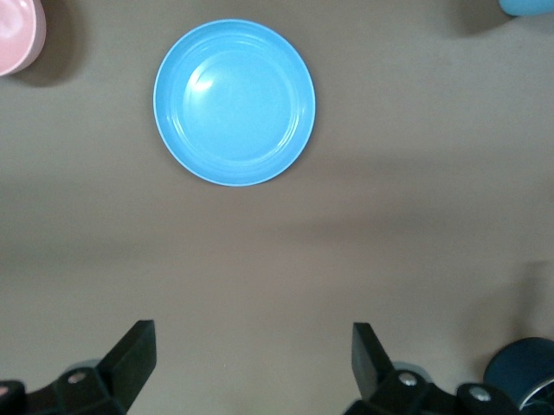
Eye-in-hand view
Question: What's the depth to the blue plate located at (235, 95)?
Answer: About 426 millimeters

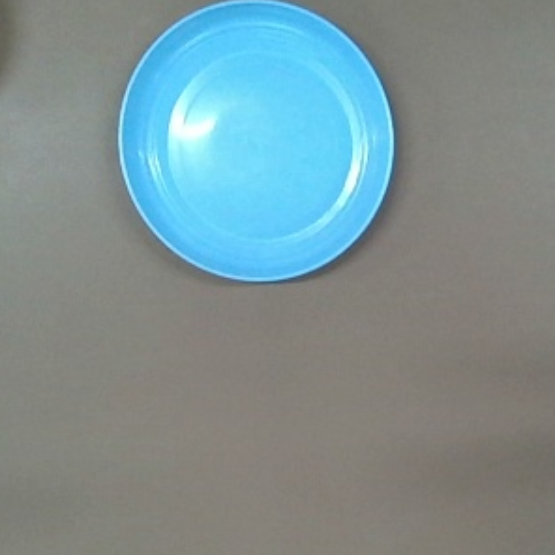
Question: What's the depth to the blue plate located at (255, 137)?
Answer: About 540 millimeters

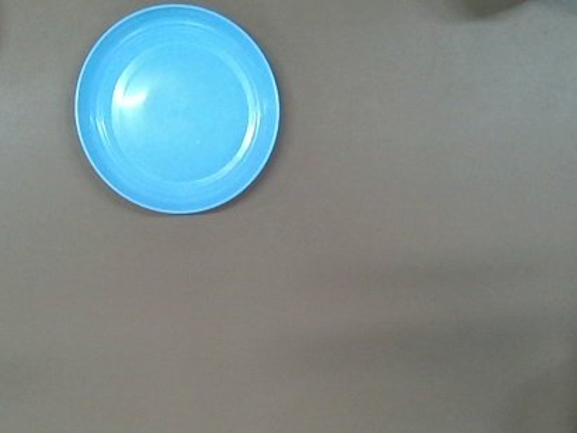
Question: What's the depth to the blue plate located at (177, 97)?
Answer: About 543 millimeters

